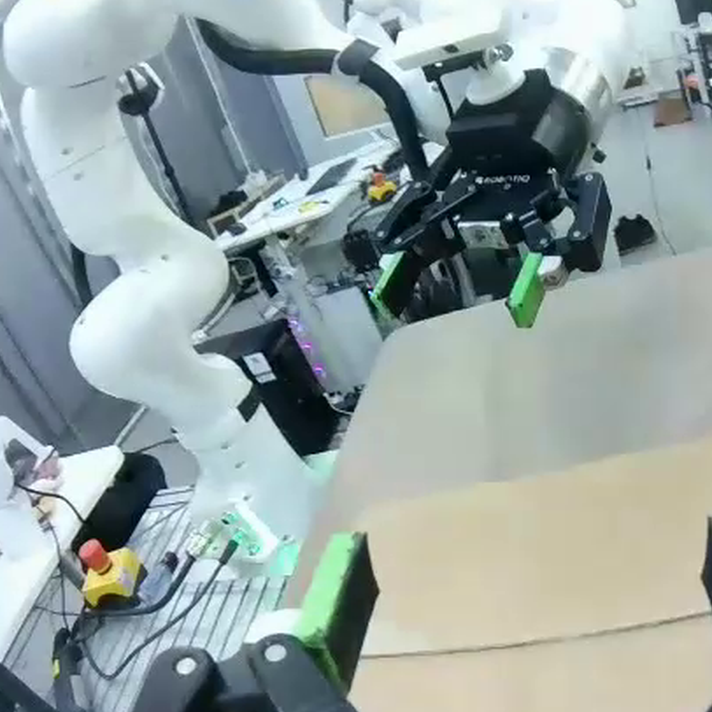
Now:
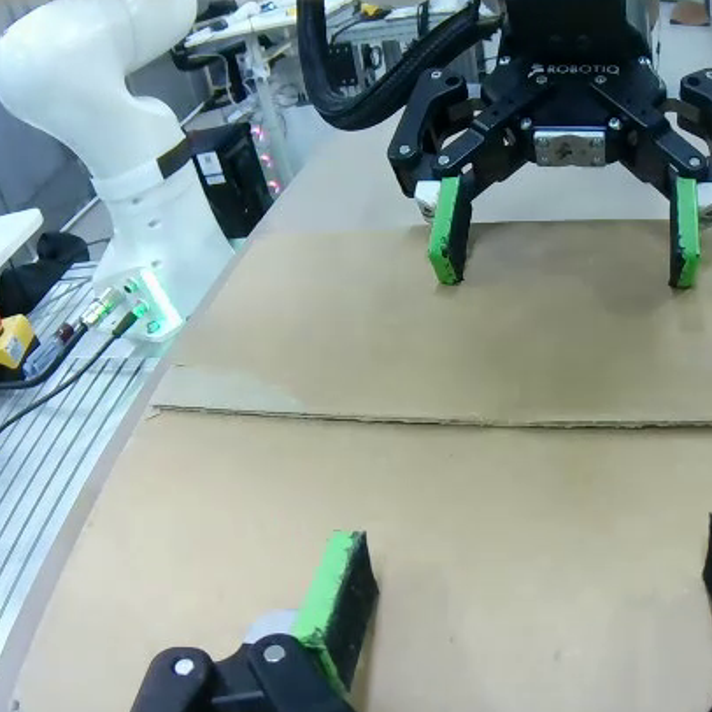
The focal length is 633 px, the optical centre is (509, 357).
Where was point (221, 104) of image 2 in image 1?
[251, 293]
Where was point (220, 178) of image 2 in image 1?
[269, 375]
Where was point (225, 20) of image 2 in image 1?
[240, 220]
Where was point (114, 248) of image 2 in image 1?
[205, 486]
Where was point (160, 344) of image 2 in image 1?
[264, 564]
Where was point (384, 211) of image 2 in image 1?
[445, 428]
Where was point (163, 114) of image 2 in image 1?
[231, 367]
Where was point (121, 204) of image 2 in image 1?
[209, 452]
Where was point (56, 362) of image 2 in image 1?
[172, 589]
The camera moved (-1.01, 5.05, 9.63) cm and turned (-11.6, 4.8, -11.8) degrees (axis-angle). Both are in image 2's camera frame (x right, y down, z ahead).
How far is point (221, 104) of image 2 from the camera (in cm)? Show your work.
In image 1: (251, 293)
Lens distortion: too large to triangulate
Depth ≈ 373.4 cm
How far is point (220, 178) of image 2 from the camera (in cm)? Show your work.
In image 1: (269, 375)
Lens distortion: too large to triangulate
Depth ≈ 184.8 cm
